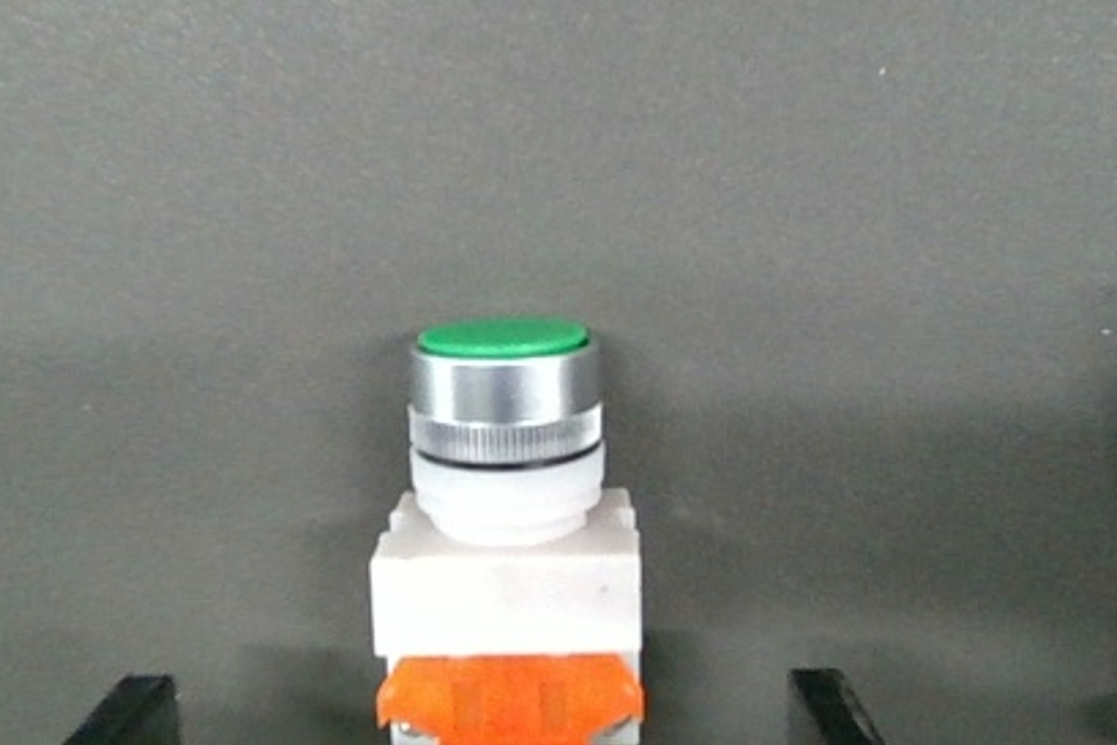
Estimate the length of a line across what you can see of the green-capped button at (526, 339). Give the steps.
True size: about 2.4 cm
Edges: (419, 339), (588, 339)
Size in the image = 588 - 419 = 169 px
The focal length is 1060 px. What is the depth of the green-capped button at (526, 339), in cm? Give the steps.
Depth = focal length * true size / size in the image = 1060 * 2.4 / 169 = 15.1 cm
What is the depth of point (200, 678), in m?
0.176
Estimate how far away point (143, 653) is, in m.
0.175
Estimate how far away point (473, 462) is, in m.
0.143
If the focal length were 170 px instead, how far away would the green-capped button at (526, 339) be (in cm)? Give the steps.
Depth = focal length * true size / size in the image = 170 * 2.4 / 169 = 2.4 cm
